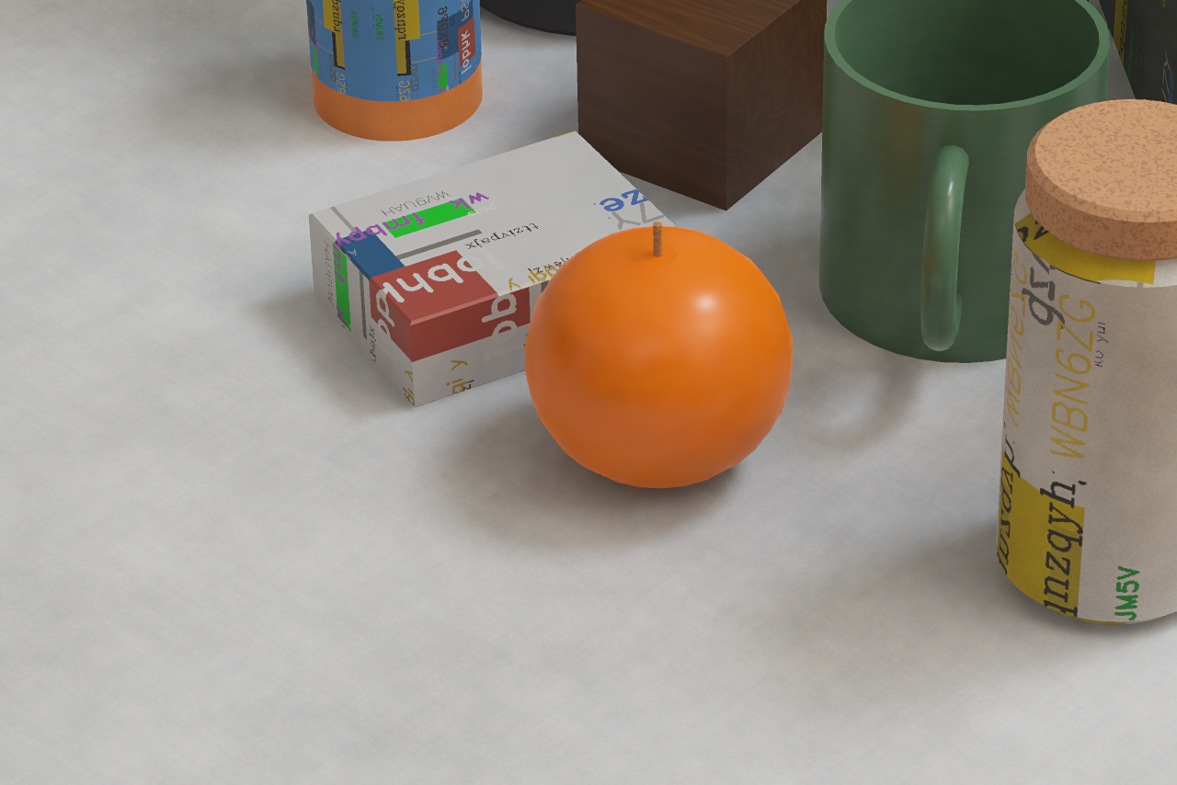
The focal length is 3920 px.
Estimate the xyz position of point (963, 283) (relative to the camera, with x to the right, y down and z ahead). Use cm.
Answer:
(10.9, -3.2, 114.1)

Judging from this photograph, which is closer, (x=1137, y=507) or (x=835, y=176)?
(x=1137, y=507)

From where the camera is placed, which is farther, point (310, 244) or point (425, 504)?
point (310, 244)

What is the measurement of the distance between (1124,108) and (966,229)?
0.393ft

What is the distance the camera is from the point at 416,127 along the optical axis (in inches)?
49.59

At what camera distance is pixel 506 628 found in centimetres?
106.2

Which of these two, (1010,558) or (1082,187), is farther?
(1010,558)

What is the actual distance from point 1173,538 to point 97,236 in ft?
1.208

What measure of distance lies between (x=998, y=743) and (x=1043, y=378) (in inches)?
3.77

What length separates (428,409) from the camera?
1.143 m

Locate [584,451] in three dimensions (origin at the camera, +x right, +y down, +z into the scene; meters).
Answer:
(-0.001, 0.016, 1.087)

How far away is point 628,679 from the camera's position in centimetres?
104.4

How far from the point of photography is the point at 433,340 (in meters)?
1.133

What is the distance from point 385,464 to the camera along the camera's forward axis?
1.122 m

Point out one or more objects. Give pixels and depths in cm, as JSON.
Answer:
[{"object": "box", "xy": [465, 259], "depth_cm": 115.1}]

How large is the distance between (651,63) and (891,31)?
0.262ft

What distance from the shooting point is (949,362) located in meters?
1.158

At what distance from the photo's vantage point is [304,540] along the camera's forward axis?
3.591ft
